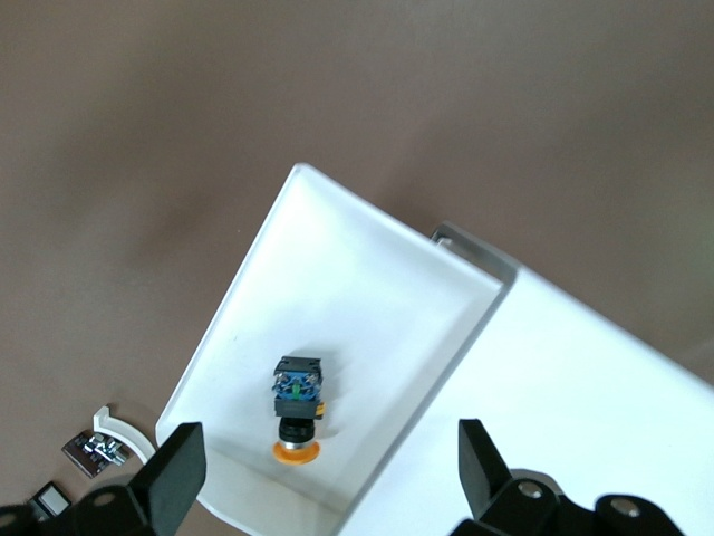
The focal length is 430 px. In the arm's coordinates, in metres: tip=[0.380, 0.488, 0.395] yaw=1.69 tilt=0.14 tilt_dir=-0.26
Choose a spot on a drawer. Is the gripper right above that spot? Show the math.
Drawer: pixel (335, 302)
Where the gripper would land: (355, 289)
Error right in the image: about -0.016 m
Error up in the image: about -0.010 m
Image right, in the arm's axes = (cos(yaw), sin(yaw)) = (cos(1.69), sin(1.69)) = (-0.119, 0.993)
Image up, in the arm's axes = (-sin(yaw), cos(yaw)) = (-0.993, -0.119)
Move = error right * image right + error up * image up = -0.016 * (-0.119, 0.993) + (-0.010) * (-0.993, -0.119) = (0.012, -0.015) m
Goal = tip + move = (0.380, 0.488) + (0.012, -0.015) = (0.392, 0.473) m
Length of the move = sqrt(0.012^2 + (-0.015)^2) = 0.019 m
Lined up (within 0.02 m)? 0.019 < 0.02, so yes
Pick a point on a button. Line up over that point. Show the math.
Button: pixel (297, 408)
Where the gripper would land: (355, 289)
Error right in the image: about -0.044 m
Error up in the image: about -0.086 m
Image right, in the arm's axes = (cos(yaw), sin(yaw)) = (cos(1.69), sin(1.69)) = (-0.119, 0.993)
Image up, in the arm's axes = (-sin(yaw), cos(yaw)) = (-0.993, -0.119)
Move = error right * image right + error up * image up = -0.044 * (-0.119, 0.993) + (-0.086) * (-0.993, -0.119) = (0.091, -0.033) m
Goal = tip + move = (0.380, 0.488) + (0.091, -0.033) = (0.471, 0.455) m
Length of the move = sqrt(0.091^2 + (-0.033)^2) = 0.097 m
Lined up already (within 0.02 m)? 0.097 >= 0.02, so no
